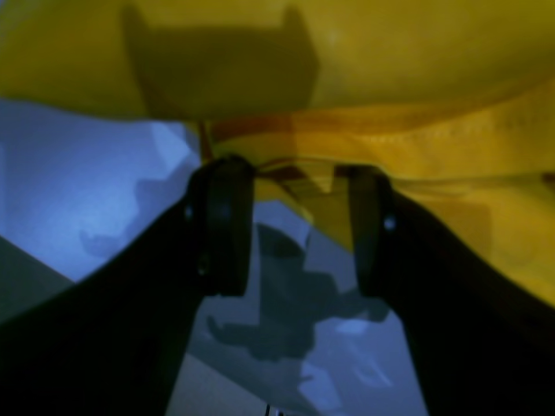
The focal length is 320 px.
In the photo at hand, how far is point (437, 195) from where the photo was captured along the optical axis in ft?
0.39

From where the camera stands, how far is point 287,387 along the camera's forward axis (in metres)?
0.18

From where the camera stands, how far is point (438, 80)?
8.0 cm

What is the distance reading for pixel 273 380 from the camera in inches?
7.19

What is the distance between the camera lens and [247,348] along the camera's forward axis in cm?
18.1

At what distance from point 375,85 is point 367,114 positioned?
0.072ft

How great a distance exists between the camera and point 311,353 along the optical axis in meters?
0.17

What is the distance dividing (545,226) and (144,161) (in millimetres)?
177

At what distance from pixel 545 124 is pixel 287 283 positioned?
4.79 inches

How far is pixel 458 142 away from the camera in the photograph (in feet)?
0.34

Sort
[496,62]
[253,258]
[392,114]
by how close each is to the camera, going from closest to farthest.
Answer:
[496,62]
[392,114]
[253,258]

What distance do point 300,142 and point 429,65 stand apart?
0.04m

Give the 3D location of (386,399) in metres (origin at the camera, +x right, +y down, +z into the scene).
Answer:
(0.059, 0.103, 0.165)

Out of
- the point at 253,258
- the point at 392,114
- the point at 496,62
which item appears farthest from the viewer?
the point at 253,258

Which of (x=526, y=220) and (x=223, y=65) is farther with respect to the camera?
(x=526, y=220)

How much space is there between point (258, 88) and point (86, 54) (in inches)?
1.80

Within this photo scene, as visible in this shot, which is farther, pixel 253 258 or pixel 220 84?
pixel 253 258

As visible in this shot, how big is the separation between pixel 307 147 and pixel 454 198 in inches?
2.49

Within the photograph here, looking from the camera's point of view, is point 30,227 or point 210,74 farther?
point 30,227

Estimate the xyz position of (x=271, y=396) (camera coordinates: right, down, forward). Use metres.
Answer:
(-0.003, 0.111, 0.186)

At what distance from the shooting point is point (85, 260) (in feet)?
0.63

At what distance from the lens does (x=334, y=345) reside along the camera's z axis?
164 millimetres

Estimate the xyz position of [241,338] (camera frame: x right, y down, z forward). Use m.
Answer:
(-0.020, 0.074, 0.180)
